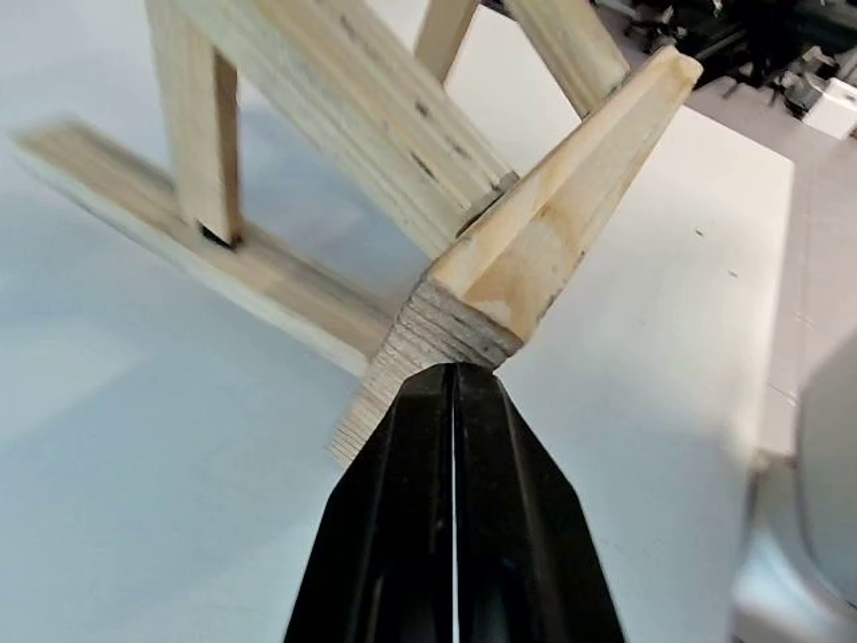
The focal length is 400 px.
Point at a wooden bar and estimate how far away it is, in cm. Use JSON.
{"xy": [269, 280], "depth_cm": 16.7}
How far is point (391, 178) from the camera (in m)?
0.108
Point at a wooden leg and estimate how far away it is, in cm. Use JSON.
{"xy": [477, 304], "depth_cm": 8.7}
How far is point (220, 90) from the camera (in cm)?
12.5
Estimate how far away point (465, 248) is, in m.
0.092
